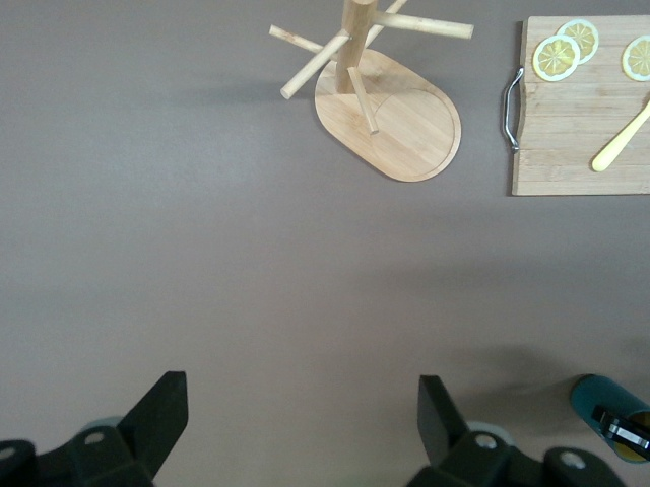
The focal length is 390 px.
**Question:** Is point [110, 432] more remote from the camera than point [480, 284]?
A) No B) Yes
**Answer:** A

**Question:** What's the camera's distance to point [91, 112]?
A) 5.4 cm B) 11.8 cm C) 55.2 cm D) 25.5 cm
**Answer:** C

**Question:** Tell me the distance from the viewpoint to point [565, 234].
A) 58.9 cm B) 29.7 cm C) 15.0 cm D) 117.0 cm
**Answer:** A

